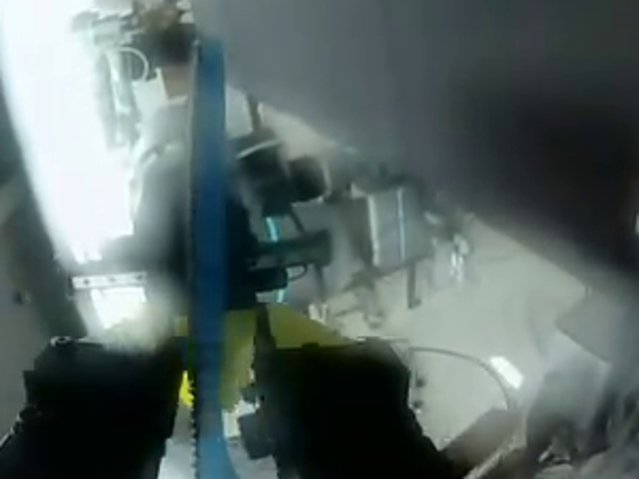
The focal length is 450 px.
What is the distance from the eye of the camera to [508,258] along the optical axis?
5.600ft

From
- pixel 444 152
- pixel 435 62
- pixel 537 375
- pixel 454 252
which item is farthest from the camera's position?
pixel 454 252

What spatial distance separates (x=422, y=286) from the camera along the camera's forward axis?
2470mm

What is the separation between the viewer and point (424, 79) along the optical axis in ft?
1.878

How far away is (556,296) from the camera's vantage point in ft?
4.848

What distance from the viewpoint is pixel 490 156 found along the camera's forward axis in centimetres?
50.3

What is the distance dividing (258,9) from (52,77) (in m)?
3.617

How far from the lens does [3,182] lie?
12.620 ft

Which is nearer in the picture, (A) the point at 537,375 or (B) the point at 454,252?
(A) the point at 537,375

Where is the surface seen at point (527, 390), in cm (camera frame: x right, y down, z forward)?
(94.2, 70.9, 178.8)

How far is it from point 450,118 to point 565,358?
852 millimetres

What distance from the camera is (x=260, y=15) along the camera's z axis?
1167mm

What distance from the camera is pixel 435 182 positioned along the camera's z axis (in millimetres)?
642

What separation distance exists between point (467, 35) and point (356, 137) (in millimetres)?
415

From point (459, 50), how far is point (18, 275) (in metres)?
5.096

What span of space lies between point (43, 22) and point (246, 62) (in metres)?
3.397

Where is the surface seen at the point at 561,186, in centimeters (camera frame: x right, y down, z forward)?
(24.9, -3.9, 41.1)

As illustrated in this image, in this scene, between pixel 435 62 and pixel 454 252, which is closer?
pixel 435 62

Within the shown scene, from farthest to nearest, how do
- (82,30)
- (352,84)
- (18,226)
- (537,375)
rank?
(18,226) > (537,375) > (82,30) > (352,84)

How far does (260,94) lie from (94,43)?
658 mm

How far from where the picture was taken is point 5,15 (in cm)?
324.8

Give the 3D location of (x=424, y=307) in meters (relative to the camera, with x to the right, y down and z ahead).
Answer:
(0.610, 0.405, 2.532)

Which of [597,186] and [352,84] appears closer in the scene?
[597,186]
